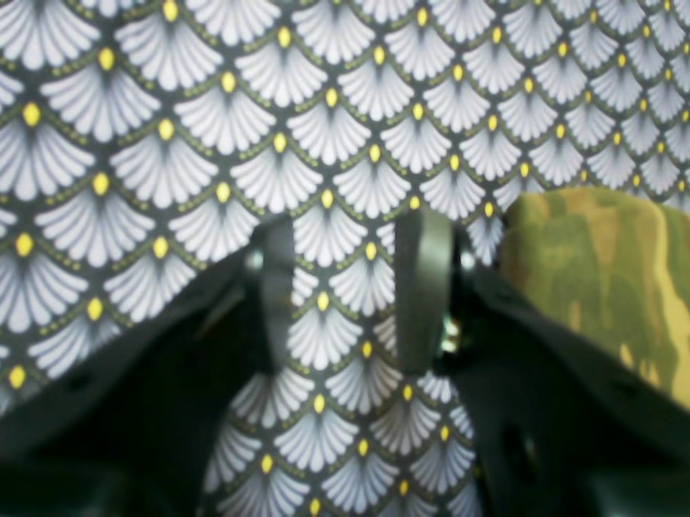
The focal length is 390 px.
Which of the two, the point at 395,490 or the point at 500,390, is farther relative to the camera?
the point at 395,490

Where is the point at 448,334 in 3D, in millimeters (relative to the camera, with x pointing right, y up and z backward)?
(25, -18, -94)

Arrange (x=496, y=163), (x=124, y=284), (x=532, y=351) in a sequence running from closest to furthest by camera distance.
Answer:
(x=532, y=351), (x=124, y=284), (x=496, y=163)

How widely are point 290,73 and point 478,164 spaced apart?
3.54 inches

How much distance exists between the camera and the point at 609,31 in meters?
0.205

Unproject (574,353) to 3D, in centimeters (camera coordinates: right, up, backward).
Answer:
(3.9, -1.6, -6.6)

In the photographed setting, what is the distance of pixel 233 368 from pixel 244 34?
0.395ft

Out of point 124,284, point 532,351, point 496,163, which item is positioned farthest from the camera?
point 496,163

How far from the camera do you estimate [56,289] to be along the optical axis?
0.124 meters

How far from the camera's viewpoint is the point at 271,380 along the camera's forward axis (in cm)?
14.6

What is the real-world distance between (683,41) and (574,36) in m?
0.087

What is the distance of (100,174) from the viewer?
5.06 inches

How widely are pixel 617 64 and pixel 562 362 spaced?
21.5cm

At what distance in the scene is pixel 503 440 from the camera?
81mm

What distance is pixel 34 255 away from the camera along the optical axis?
0.122 meters

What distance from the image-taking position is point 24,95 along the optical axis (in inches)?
4.82

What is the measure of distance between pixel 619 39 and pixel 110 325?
0.904 feet

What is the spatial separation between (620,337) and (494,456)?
0.088m

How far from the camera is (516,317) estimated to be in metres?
0.076

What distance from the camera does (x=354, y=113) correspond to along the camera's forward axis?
0.519 feet

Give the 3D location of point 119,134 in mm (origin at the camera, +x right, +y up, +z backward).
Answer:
(-75, 41, -131)

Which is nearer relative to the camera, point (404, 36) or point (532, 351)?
point (532, 351)

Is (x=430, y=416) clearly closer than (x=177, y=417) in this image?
No
